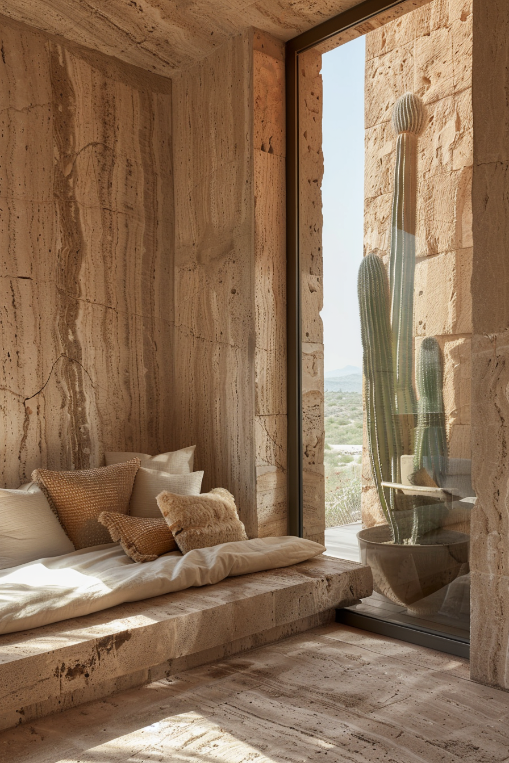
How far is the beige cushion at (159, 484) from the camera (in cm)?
310.4
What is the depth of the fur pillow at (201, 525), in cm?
281.4
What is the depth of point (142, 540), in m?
2.711
